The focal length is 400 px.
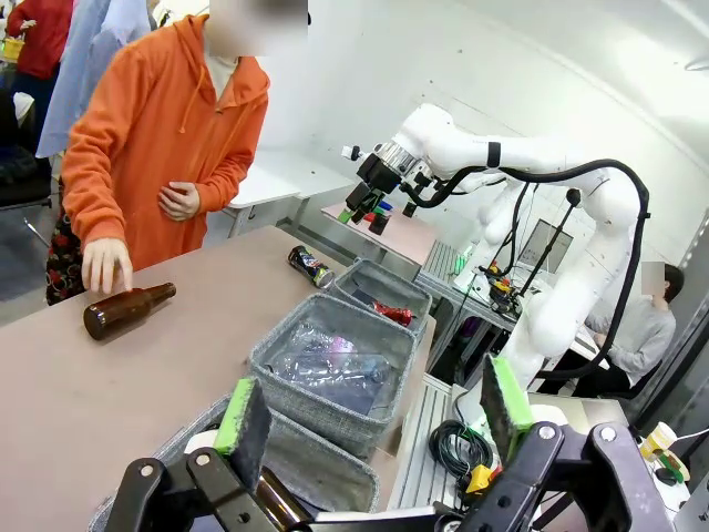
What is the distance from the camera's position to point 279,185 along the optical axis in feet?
5.87

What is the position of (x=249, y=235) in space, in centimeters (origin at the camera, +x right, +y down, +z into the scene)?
(-29.4, -10.2, 109.6)

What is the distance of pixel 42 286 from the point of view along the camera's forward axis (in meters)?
1.58

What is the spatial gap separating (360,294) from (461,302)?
3.236 ft

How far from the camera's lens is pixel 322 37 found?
2431mm

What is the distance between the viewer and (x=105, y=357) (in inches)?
19.57

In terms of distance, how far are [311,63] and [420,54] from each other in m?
0.86

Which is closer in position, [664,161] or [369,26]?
[664,161]

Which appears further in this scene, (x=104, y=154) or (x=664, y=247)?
(x=664, y=247)

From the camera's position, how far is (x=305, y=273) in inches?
41.18

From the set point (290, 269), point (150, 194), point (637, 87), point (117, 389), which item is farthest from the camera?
point (637, 87)

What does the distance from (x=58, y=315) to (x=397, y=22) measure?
311.7cm

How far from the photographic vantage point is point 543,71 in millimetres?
2467

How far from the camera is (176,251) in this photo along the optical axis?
0.92 m

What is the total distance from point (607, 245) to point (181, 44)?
3.131ft

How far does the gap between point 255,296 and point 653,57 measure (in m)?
3.15

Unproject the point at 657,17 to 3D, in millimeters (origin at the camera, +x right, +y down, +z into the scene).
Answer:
(2295, -1930, 1933)

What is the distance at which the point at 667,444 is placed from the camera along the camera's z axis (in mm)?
821

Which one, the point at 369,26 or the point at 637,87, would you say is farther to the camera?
the point at 369,26

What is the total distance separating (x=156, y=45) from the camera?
2.030ft

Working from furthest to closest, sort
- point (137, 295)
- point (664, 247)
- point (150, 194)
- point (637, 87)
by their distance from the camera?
point (664, 247), point (637, 87), point (150, 194), point (137, 295)

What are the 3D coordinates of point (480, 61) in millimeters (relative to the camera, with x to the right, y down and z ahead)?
(937, -1570, 2614)

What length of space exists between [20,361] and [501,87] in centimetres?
308.4
